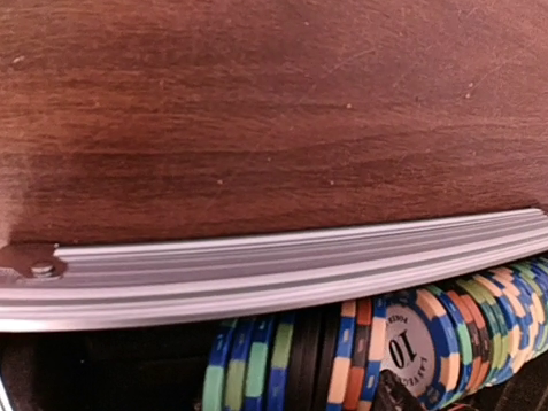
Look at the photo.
1. In this picture, how far from the camera is the spot at pixel (x=114, y=176)?
Estimated at 86 millimeters.
2. What distance separates the spot at pixel (x=433, y=70) from the spot at pixel (x=114, y=176)?
Roughly 96 millimeters.
3. Say the depth of the spot at pixel (x=313, y=193).
That's 106 millimeters.
4. Need the farther of the spot at pixel (x=468, y=159) and the spot at pixel (x=502, y=373) from the camera.
It would be the spot at pixel (x=468, y=159).
5. What's the depth of the spot at pixel (x=314, y=198) in this frame?
It's 106 millimeters away.
6. Guess how far the spot at pixel (x=4, y=173) is from the lens.
Around 77 millimeters.
7. Find the depth of the spot at pixel (x=433, y=70).
Approximately 108 millimeters.
